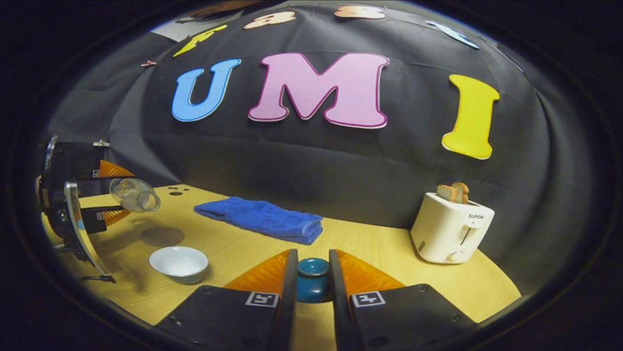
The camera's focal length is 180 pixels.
As the crow flies, the folded blue towel at (x=262, y=217) to the table at (x=381, y=249) is 308 mm.
Seen from the camera, the blue teacup lid at (x=313, y=279) lies at a depth of 103 mm.
In terms of distance to the camera, between the folded blue towel at (x=262, y=217) and the white toaster at (x=452, y=226) the larger belongs to the folded blue towel.
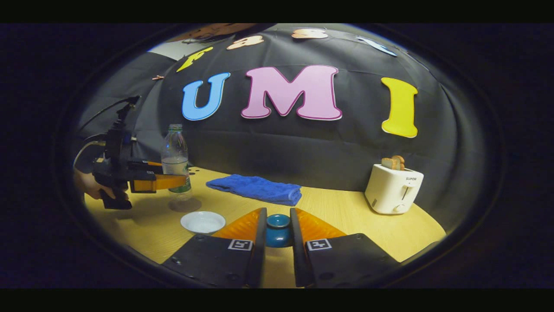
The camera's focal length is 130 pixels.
As the crow flies, the folded blue cloth at (x=255, y=188) to the bottle at (x=175, y=151) is 304 mm.
Seen from the camera, the folded blue cloth at (x=255, y=188) lies at a depth of 452 mm.
In terms of distance to the camera, between the surface at (x=272, y=86) and the bottle at (x=175, y=151) the larger belongs to the surface at (x=272, y=86).
